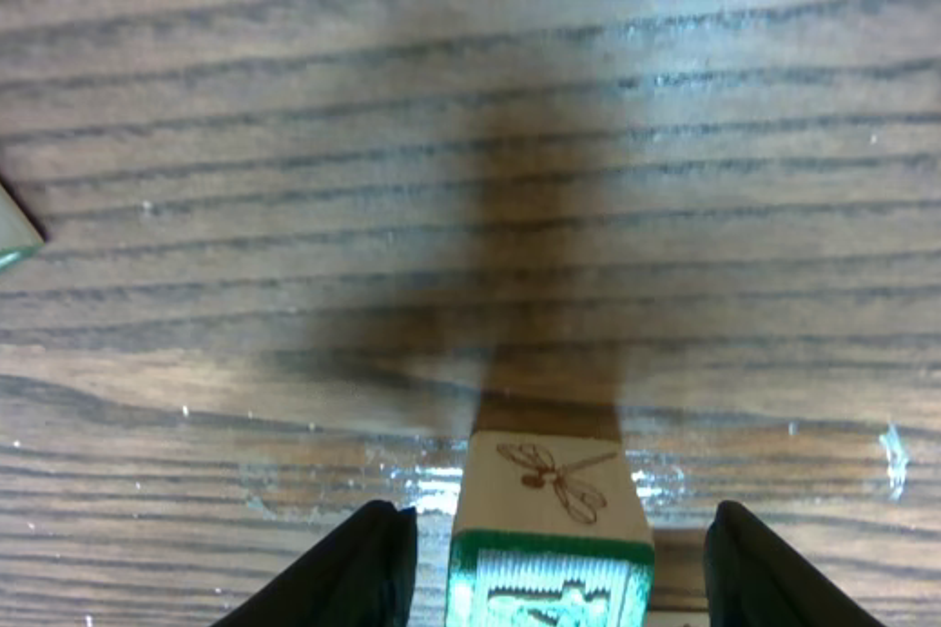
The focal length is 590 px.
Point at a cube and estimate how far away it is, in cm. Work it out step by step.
Pixel: (552, 553)
Edges: (452, 540), (653, 553)
Span in the image = sqrt((653 - 452)^2 + (553 - 540)^2) = 201 px
True span ≈ 3.1 cm
Distance from the camera = focal length * true span / span in the image = 590 * 3.1 / 201 = 9.1 cm
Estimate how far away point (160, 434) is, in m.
0.114
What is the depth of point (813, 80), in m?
0.095
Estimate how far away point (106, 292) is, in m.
0.105
